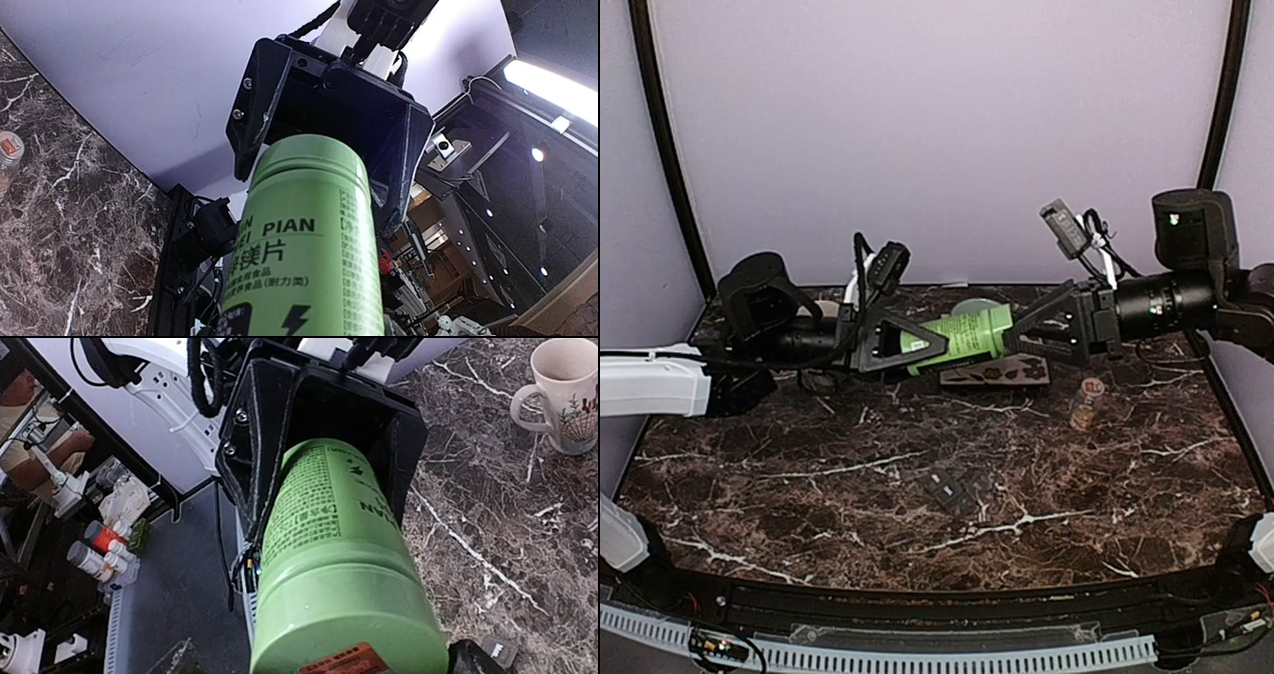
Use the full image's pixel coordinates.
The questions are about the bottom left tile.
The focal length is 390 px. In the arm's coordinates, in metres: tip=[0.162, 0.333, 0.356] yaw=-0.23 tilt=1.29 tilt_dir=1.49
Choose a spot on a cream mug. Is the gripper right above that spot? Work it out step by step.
Cream mug: pixel (564, 394)
Spot straight below the gripper: (325, 663)
Gap right in the image ~ 0.193 m
Gap up in the image ~ 0.306 m
Image right, in the arm's axes = (cos(yaw), sin(yaw)) = (cos(-0.23), sin(-0.23)) = (0.974, -0.228)
Image up, in the arm's axes = (-sin(yaw), cos(yaw)) = (0.228, 0.974)
Move = gap right * image right + gap up * image up = 0.193 * (0.974, -0.228) + 0.306 * (0.228, 0.974) = (0.258, 0.254) m
New position = tip + move = (0.162, 0.333) + (0.258, 0.254) = (0.420, 0.587) m
Distance to move = sqrt(0.258**2 + 0.254**2) = 0.362 m
Lined up (within 0.02 m)? 0.362 >= 0.02, so no
